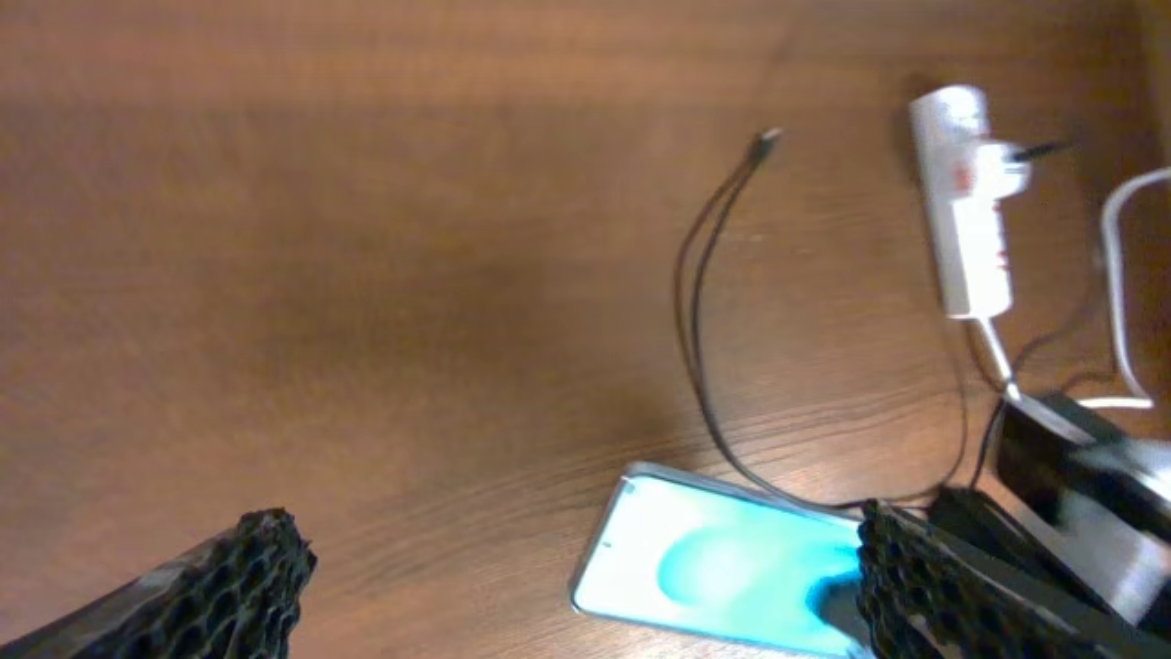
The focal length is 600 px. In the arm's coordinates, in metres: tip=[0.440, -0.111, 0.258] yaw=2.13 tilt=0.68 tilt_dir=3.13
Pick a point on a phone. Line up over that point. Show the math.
Phone: at (714, 561)
Going straight down, the gripper lands at: (396, 430)
Error right in the picture ≈ 0.101 m
Error up in the picture ≈ -0.041 m
Picture right, in the arm's axes = (cos(yaw), sin(yaw)) = (cos(2.13), sin(2.13)) = (-0.531, 0.848)
Picture up, in the arm's axes = (-sin(yaw), cos(yaw)) = (-0.848, -0.531)
Move = error right × picture right + error up × picture up = 0.101 × (-0.531, 0.848) + (-0.041) × (-0.848, -0.531) = (-0.019, 0.107) m
Target = tip + move = (0.440, -0.111) + (-0.019, 0.107) = (0.421, -0.004) m
Distance to move = √((-0.019)² + 0.107²) = 0.109 m
Already lined up (within 0.02 m)? 0.109 ≥ 0.02, so no
